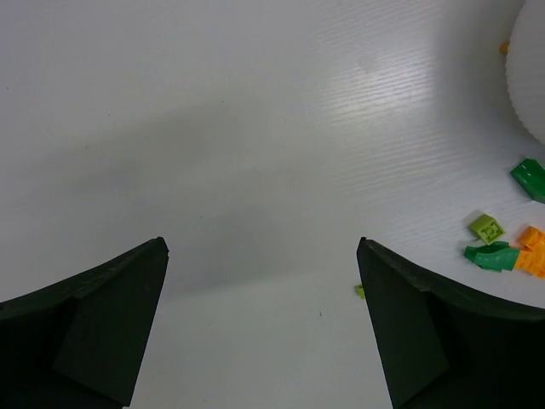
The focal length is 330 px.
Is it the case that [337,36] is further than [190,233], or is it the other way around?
[190,233]

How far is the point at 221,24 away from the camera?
0.771 feet

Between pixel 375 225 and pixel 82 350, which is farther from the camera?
pixel 375 225

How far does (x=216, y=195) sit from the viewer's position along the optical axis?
0.27 metres

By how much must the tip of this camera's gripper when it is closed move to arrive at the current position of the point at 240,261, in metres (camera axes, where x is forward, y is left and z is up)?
(0.131, 0.023, -0.029)

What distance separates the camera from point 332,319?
0.29 meters

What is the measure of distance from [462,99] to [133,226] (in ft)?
0.90

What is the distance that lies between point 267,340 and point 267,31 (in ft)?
0.83

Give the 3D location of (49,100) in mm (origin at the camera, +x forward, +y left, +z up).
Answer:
(253, 173, 80)

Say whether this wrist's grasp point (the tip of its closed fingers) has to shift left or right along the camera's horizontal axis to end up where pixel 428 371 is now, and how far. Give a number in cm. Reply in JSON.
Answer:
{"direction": "right", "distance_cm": 4.5}

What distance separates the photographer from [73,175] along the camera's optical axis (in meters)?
0.27

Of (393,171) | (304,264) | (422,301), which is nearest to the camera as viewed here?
(422,301)

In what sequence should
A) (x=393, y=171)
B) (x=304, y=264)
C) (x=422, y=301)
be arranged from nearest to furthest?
(x=422, y=301) → (x=393, y=171) → (x=304, y=264)

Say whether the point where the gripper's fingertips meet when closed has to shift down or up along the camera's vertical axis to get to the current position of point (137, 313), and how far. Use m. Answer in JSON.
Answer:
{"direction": "down", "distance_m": 0.020}

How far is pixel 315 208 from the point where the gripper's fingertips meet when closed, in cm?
12.4

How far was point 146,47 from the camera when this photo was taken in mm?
241

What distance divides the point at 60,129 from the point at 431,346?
0.942ft

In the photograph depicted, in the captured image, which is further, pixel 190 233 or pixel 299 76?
pixel 190 233

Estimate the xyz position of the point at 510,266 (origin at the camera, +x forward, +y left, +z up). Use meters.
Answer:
(0.258, -0.183, -0.048)

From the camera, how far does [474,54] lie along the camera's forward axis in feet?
0.77

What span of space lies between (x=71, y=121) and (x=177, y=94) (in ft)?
0.29

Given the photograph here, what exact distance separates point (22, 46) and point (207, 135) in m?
0.15

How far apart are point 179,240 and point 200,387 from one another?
149 mm

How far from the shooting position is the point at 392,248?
27.2 cm

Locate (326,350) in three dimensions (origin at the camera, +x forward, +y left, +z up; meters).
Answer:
(0.299, -0.046, -0.131)

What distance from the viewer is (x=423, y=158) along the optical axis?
0.25 meters

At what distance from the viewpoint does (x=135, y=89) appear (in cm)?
24.8
